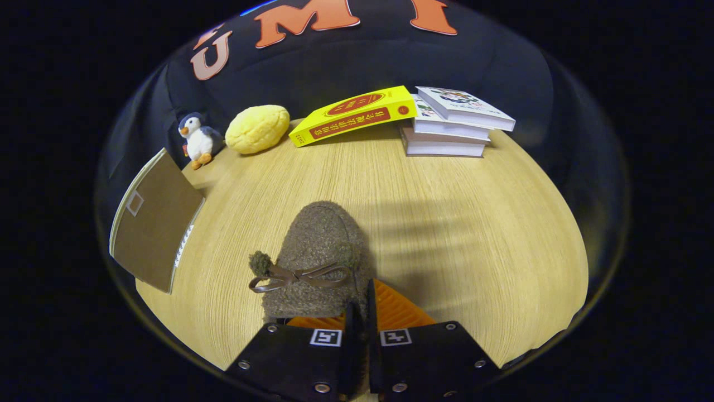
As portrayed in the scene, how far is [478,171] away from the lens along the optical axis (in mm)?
255

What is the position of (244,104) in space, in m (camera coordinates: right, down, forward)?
(-0.471, -0.474, 0.503)

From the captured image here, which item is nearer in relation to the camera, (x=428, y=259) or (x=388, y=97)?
(x=428, y=259)

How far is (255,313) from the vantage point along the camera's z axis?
0.15 metres

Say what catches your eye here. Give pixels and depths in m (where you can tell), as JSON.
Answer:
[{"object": "toy penguin", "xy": [195, 139]}, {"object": "yellow book", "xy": [353, 114], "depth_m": 0.292}, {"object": "shoe", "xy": [316, 263], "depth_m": 0.132}, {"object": "yellow bun-shaped cushion", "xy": [257, 128], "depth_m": 0.322}, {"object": "thin bow", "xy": [298, 276], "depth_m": 0.119}, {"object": "brown box", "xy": [153, 224]}]

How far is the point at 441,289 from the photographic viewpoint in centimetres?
15.0

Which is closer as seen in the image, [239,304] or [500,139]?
[239,304]

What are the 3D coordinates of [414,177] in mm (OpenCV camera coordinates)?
(77, -52, 257)

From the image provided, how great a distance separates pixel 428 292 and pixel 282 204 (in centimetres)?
23.1

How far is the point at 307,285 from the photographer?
0.11m

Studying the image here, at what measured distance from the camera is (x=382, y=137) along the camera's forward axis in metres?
0.34

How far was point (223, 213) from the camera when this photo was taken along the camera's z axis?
259 mm

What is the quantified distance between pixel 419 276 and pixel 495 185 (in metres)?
0.20

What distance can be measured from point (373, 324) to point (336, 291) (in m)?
0.04

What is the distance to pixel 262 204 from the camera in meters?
0.26

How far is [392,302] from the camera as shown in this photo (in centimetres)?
10.5

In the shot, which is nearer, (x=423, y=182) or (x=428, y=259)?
(x=428, y=259)

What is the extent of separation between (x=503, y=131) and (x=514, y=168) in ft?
0.75
